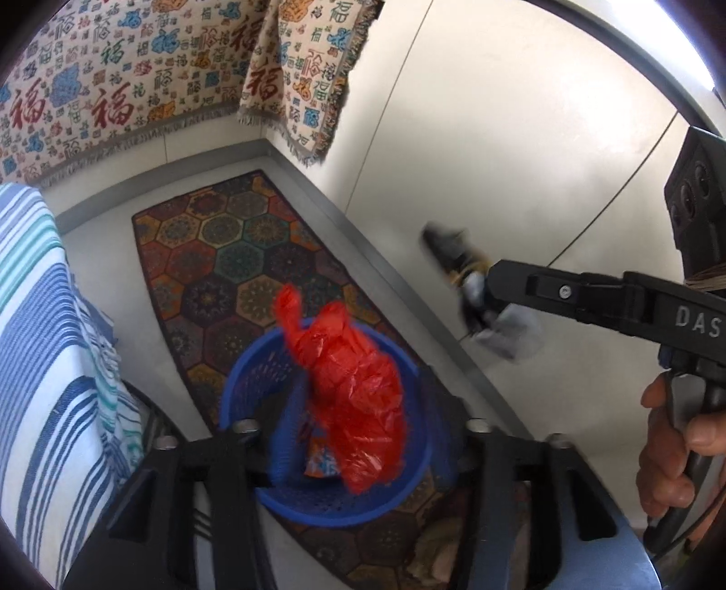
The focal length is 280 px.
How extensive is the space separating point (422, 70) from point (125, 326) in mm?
763

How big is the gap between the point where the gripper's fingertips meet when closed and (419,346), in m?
0.538

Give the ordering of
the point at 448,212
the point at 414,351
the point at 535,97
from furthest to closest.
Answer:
the point at 414,351 > the point at 448,212 > the point at 535,97

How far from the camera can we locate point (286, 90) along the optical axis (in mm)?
513

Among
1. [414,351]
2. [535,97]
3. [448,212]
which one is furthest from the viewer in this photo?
[414,351]

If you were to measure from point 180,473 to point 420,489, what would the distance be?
1.743ft

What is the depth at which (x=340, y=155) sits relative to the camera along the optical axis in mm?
577

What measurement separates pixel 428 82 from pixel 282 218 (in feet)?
1.666

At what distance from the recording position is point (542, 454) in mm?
64

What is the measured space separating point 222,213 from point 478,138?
0.647 m

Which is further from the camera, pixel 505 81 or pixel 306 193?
pixel 306 193

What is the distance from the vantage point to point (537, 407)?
0.435m

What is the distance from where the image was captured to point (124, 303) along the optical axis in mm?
475

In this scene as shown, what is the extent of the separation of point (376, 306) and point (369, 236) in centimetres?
16.5

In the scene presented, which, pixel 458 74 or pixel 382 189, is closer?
pixel 458 74

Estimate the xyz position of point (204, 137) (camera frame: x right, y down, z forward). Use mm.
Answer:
(-437, -467, 610)

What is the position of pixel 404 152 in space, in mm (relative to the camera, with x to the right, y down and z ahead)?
(85, -269, 451)

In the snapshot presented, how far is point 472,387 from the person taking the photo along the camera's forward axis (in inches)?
23.99

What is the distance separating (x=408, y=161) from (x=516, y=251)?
0.247m

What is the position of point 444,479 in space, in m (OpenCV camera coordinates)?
(0.024, 0.050, 0.064)

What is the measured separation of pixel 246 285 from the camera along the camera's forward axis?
0.585 metres

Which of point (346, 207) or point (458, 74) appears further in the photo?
point (346, 207)

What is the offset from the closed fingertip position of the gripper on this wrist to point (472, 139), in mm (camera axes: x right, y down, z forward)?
(174, -280, 217)

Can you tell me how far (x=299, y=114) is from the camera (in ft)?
1.765

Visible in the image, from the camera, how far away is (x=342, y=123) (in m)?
0.521

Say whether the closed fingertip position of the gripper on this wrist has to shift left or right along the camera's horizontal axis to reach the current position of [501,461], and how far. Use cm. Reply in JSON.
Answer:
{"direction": "right", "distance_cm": 3.9}

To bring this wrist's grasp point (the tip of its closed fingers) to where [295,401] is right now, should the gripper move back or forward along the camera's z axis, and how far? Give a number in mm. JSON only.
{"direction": "back", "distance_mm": 33}
